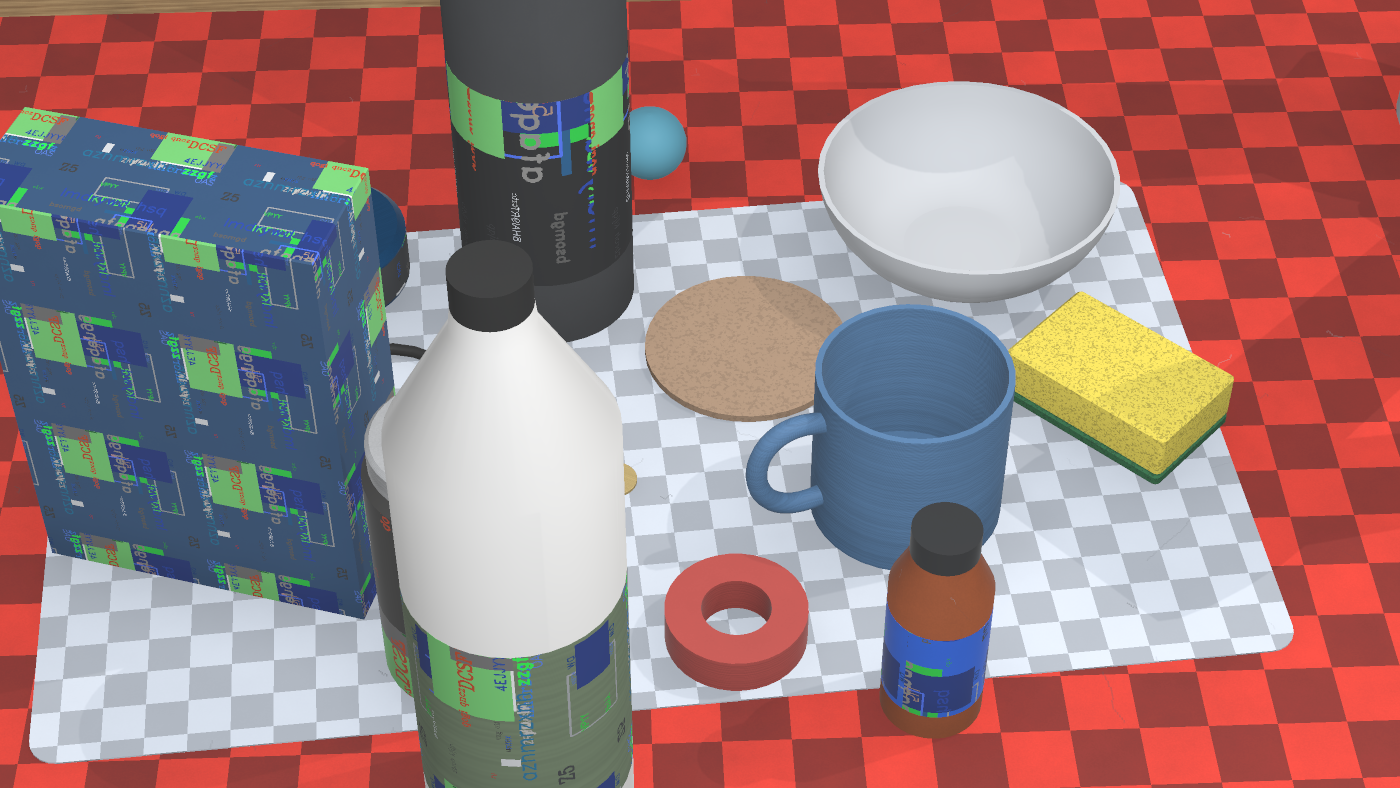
Question: Is the point at (633, 42) in excess of 3 m from the lens?
Options: No | Yes
Answer: No

Question: Please report the distance between the lens and the point at (191, 564).
Options: 1.17 m | 2.56 m | 0.53 m
Answer: 1.17 m

Question: Estimate depth: the ball near (655, 142).
Options: 1.36 m | 2.96 m
Answer: 1.36 m

Question: How much distance separates the camera from the point at (11, 52)?
Options: 0.90 m | 0.56 m | 1.47 m
Answer: 1.47 m

Question: What depth does the camera see the bowl near (968, 189) at?
Options: 1.37 m | 0.89 m
Answer: 1.37 m

Question: Straight-line distance, the bowl near (968, 189) to the ball near (655, 142)?
Options: 0.17 m | 0.72 m | 0.28 m | 0.44 m
Answer: 0.17 m

